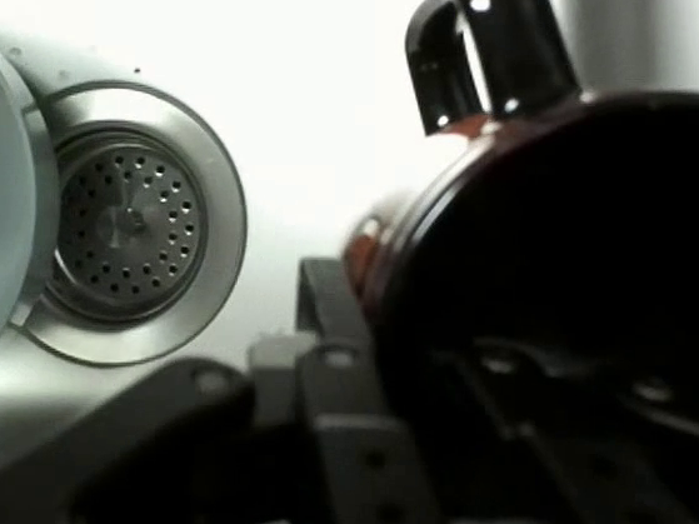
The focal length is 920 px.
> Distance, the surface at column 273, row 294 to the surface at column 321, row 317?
Around 9.1 inches, point to point.
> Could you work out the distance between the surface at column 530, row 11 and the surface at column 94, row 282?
10.2 inches
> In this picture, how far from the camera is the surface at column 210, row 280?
The camera is 14.8 inches from the surface at column 210, row 280.
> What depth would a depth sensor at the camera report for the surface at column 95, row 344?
That's 15.0 inches.
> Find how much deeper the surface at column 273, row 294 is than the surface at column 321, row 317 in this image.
By about 9.1 inches.
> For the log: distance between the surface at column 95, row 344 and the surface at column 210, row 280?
Around 2.3 inches, point to point.
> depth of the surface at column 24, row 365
The depth is 15.1 inches.
